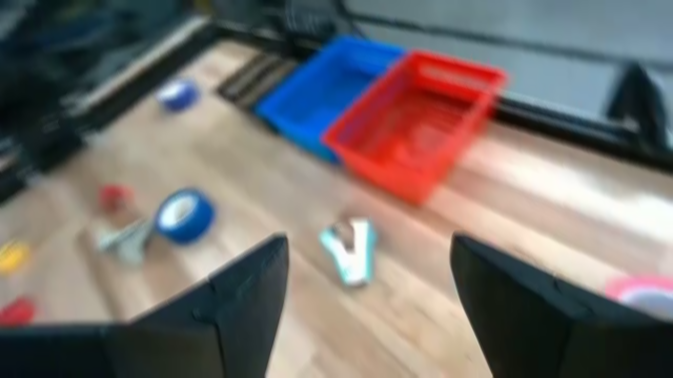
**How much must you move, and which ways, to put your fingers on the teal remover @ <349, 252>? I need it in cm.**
left 0 cm, down 10 cm and forward 16 cm

